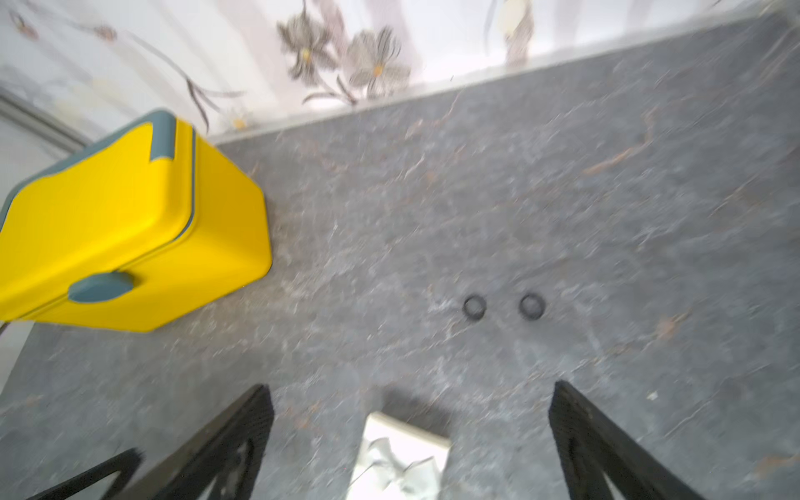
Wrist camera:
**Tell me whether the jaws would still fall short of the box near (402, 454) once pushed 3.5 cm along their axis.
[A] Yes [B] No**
A

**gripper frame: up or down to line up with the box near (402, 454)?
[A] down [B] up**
A

